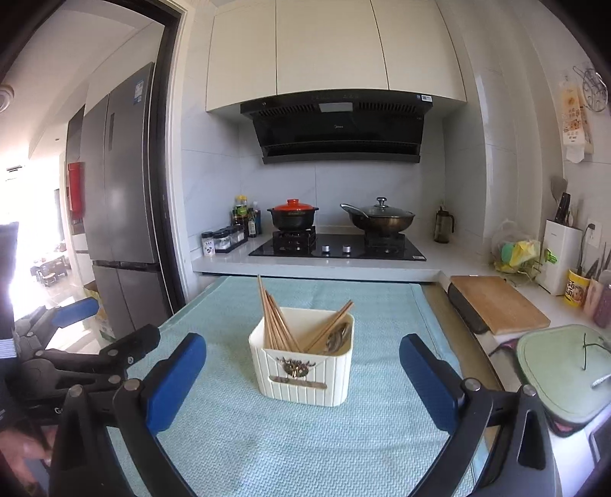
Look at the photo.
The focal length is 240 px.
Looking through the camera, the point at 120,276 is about 107.6 cm away.
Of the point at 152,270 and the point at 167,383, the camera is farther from the point at 152,270.
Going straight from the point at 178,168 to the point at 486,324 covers 115.8 cm.
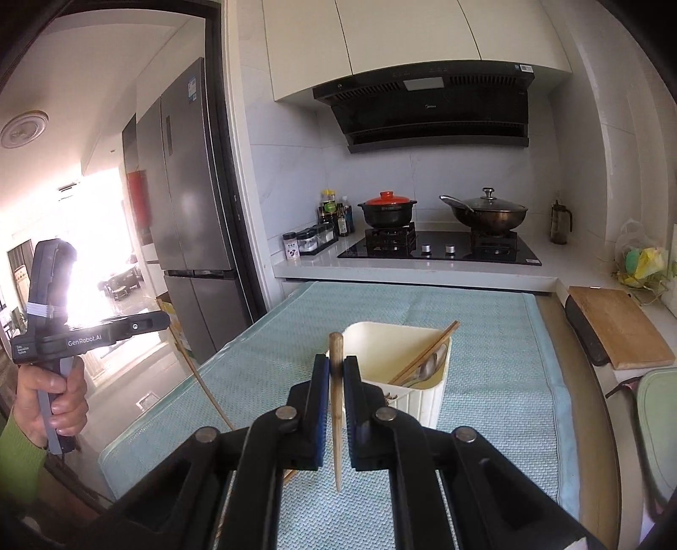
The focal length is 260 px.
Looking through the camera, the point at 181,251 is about 123.6 cm away.
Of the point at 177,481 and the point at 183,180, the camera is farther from the point at 183,180.
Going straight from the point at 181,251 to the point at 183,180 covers 40.2 cm.
